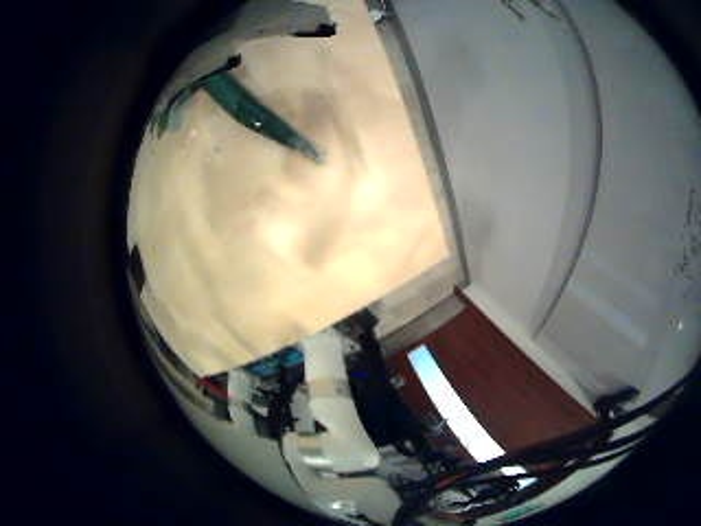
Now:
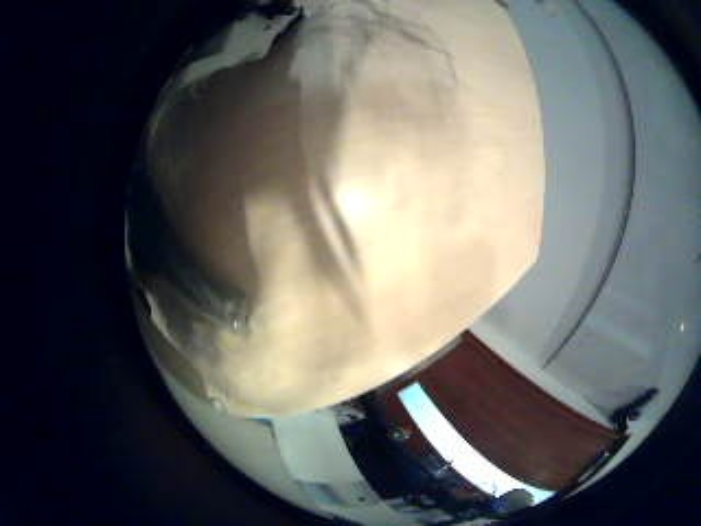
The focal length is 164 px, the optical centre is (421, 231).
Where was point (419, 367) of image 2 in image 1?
[425, 328]
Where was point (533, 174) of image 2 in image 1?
[420, 214]
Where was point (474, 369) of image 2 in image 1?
[473, 334]
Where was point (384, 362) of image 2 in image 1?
[354, 299]
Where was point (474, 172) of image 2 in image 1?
[370, 231]
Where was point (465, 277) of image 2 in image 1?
[381, 266]
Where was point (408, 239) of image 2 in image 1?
[350, 257]
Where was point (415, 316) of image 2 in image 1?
[361, 281]
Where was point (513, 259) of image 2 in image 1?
[417, 257]
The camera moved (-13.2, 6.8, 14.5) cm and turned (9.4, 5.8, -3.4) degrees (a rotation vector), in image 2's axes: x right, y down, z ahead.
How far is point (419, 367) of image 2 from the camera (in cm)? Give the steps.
Same point in image 1: (425, 328)
Lens distortion: too large to triangulate
Depth ≈ 111.3 cm
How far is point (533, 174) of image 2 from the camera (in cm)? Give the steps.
Same point in image 1: (420, 214)
Lens distortion: too large to triangulate
Depth ≈ 12.8 cm
